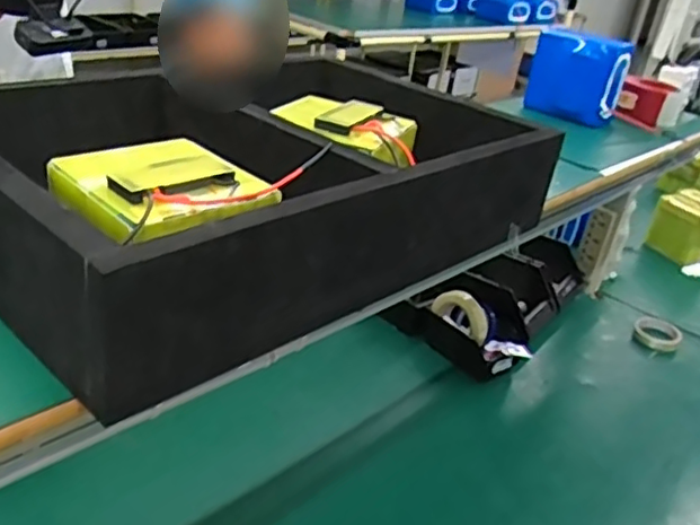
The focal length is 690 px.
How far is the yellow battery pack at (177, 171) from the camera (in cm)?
57.4
